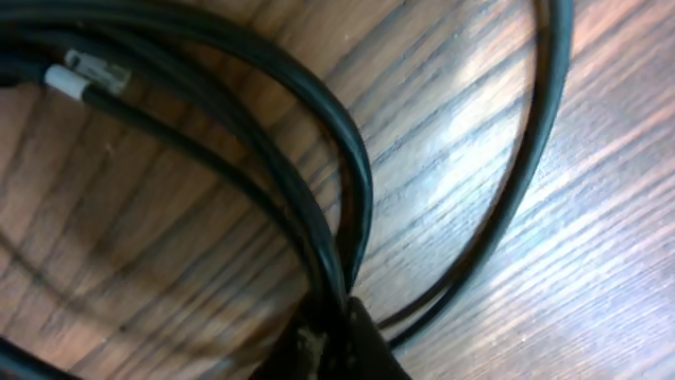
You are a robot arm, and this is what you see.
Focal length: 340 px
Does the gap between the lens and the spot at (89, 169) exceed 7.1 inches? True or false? false
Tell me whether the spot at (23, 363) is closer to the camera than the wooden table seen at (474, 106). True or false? false
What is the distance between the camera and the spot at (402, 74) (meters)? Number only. 0.069
